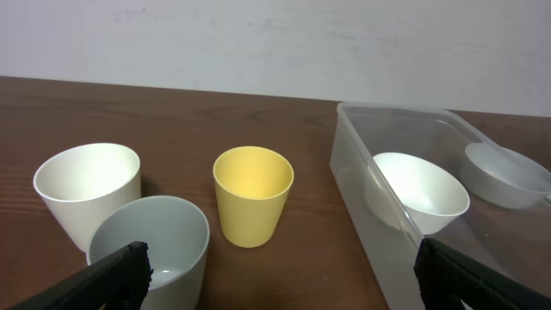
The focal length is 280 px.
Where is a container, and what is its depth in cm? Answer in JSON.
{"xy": [502, 235], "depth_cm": 32.0}
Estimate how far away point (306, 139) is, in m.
0.485
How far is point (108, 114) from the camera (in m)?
0.468
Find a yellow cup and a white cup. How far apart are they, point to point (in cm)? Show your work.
Yellow cup: at (253, 172), depth ~ 30.2 cm
White cup: at (87, 179), depth ~ 26.6 cm
Gap in the image plane ~ 15.7 cm
Depth gap = 30.2 - 26.6 = 3.6 cm
Distance = sqrt(gap in the image plane**2 + depth gap**2) = sqrt(15.7**2 + 3.6**2) = 16.1 cm
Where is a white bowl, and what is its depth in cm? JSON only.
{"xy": [433, 195], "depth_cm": 36.0}
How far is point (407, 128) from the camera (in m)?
0.406
